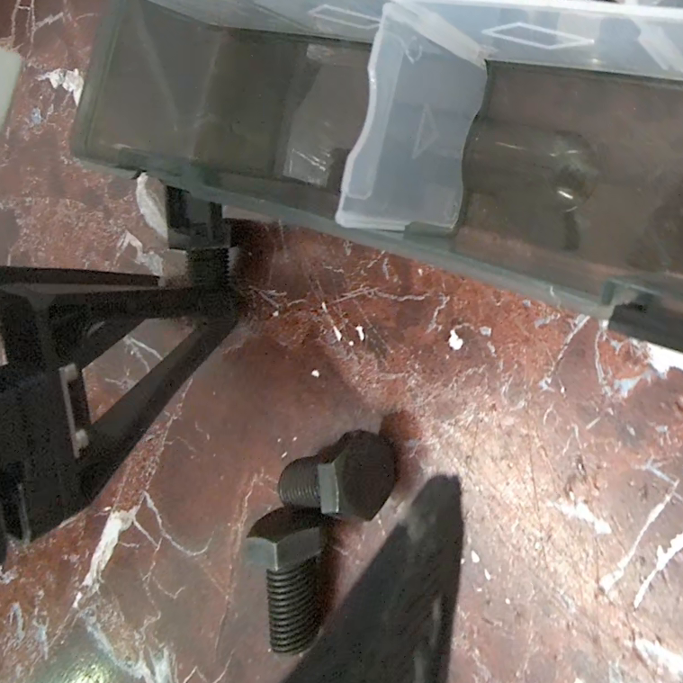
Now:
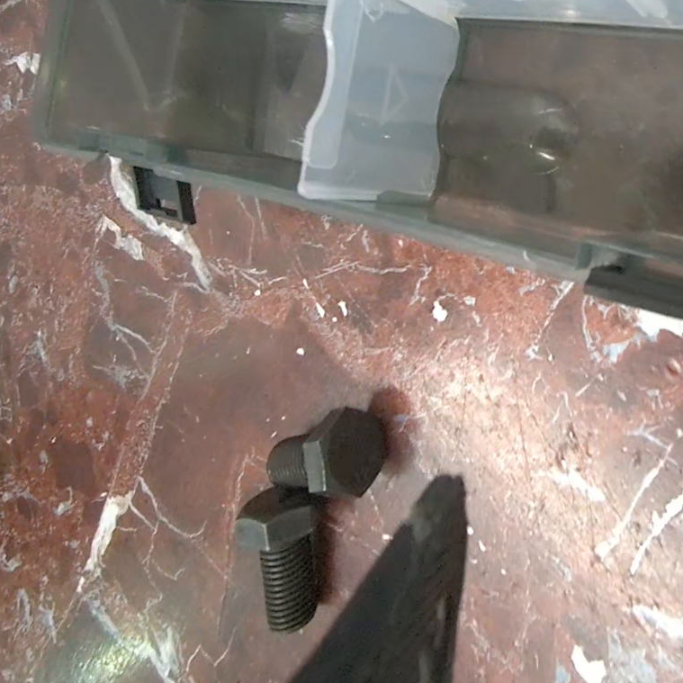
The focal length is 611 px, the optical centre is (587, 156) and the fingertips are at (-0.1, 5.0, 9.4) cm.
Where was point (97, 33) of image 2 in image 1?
[134, 56]
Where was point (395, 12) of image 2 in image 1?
[432, 54]
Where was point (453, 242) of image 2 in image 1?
[478, 274]
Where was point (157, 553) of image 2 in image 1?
[159, 571]
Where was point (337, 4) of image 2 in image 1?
[382, 45]
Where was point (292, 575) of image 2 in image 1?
[297, 597]
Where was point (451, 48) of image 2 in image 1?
[479, 88]
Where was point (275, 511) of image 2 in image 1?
[286, 531]
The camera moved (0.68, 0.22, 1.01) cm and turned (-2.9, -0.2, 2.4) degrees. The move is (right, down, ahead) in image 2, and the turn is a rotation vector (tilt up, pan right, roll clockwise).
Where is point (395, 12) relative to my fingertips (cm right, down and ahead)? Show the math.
Match in image 1: (432, 54)
Lens distortion: small
Corrected for the turn = (432, 54) rotated by (2.9, 0.2, -2.4) degrees = (428, 29)
Parallax in x = 428 - 395 = 33 px
Pixels from centre = 428 - 587 = -159 px
Depth = (focal length * move right - pixels from centre * move ahead) / parallax = (611 * 0.68 - (-159) * 1.01) / 33 = (415.48 - (-160.59)) / 33 = 576.07 / 33 = 17.5 cm
Right of the camera: about -5.5 cm
Down from the camera: about -3.9 cm
From the fingertips = (right, down, depth) - fingertips = (-5.5, -3.9, 17.5) - (-0.1, 5.0, 9.4) = (-5.4, -8.9, 8.1) cm
Between the fingers? no
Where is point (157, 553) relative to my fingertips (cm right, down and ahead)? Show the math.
Match in image 1: (159, 571)
Lens distortion: small, but non-square pixels can throw off triangulation
Depth by eye: about 24.9 cm
Right of the camera: about -17.6 cm
Down from the camera: about 15.2 cm
From the fingertips = (right, down, depth) - fingertips = (-17.6, 15.2, 24.9) - (-0.1, 5.0, 9.4) = (-17.5, 10.2, 15.5) cm
Between the fingers? no
